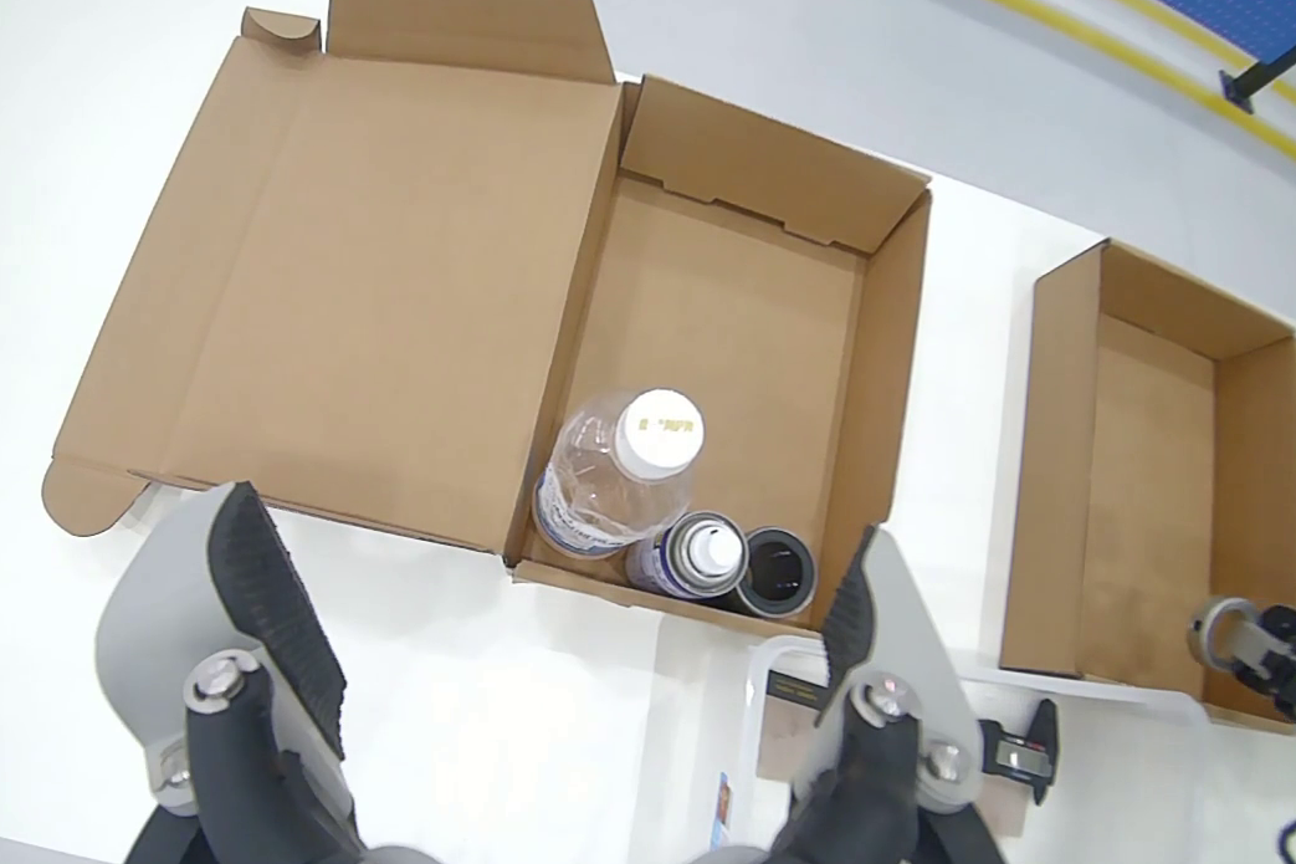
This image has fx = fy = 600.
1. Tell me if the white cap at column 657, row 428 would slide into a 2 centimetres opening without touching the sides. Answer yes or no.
No
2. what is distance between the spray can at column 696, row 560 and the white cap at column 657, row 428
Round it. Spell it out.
Eleven centimetres
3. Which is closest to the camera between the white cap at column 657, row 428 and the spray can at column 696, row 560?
The white cap
